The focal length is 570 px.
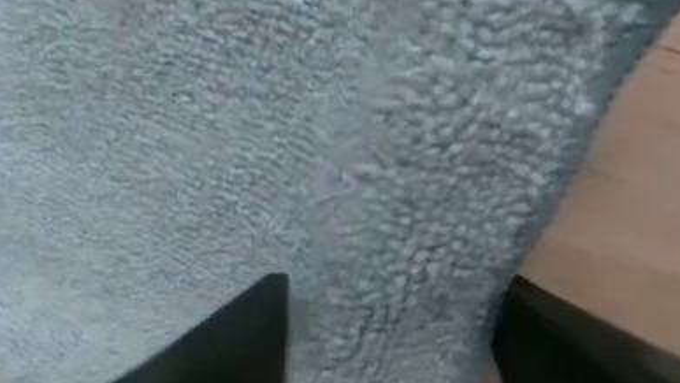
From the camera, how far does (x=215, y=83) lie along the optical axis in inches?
4.28

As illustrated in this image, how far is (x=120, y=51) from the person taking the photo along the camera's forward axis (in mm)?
116

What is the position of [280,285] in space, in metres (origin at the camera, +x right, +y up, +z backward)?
(-0.010, -0.016, -0.099)

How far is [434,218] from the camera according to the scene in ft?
0.310

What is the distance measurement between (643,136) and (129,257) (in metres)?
0.100

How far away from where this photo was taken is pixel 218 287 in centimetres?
11.5

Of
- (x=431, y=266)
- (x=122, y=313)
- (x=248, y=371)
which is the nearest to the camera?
(x=248, y=371)

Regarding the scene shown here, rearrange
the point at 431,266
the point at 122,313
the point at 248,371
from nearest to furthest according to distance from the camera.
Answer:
the point at 248,371, the point at 431,266, the point at 122,313

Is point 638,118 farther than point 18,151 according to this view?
No

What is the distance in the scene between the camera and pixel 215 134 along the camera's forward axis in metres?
0.111

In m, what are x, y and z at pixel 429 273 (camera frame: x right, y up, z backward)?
(0.015, -0.014, -0.097)

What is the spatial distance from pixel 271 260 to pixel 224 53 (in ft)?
0.132

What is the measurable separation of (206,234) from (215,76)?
31 mm

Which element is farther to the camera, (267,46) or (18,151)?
(18,151)

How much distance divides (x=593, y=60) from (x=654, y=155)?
1.6cm

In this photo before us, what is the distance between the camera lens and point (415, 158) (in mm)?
94

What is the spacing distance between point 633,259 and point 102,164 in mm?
103

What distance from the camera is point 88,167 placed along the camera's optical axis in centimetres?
12.3

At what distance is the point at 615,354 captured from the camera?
7.1cm

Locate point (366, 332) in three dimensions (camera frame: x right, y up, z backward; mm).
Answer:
(5, -26, -103)

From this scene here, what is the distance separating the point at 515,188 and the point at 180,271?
69 mm

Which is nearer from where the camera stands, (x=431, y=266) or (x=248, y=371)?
(x=248, y=371)

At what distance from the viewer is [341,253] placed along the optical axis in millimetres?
102
